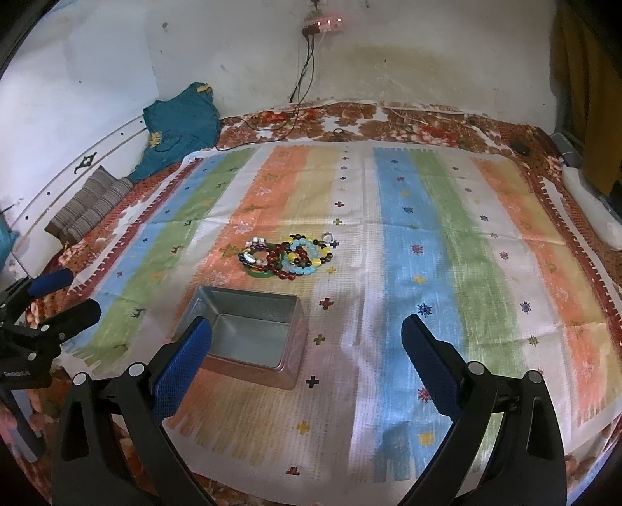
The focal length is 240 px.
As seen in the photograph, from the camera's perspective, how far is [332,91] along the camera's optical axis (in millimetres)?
873

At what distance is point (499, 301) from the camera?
0.934 feet

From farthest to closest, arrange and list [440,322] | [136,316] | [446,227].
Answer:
[446,227] > [136,316] > [440,322]

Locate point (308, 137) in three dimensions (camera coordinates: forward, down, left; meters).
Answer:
(0.787, -0.421, 0.008)

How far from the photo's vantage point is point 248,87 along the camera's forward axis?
3.009 feet

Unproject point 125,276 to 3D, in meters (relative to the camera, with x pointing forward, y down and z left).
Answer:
(0.409, 0.046, 0.407)

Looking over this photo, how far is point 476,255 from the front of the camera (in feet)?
1.159

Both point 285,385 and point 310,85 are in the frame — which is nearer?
point 285,385

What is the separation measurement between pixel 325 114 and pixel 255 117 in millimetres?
328

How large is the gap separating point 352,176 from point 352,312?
1.221ft

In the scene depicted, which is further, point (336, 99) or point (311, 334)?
point (336, 99)

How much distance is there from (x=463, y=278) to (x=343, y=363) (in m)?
0.236

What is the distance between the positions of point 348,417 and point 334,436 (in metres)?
0.028

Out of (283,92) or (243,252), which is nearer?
(243,252)

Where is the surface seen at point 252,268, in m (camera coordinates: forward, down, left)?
(0.396, 0.023, 0.099)

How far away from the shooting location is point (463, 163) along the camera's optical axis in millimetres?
592

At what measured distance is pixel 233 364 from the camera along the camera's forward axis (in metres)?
0.220

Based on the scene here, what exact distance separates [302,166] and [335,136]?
0.840 ft

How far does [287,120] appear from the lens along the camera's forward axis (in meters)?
0.902

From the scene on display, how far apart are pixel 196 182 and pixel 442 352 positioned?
0.758m

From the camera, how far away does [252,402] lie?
0.775ft

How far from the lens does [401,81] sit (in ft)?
2.489

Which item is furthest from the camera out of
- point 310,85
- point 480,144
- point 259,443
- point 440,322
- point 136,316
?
point 310,85
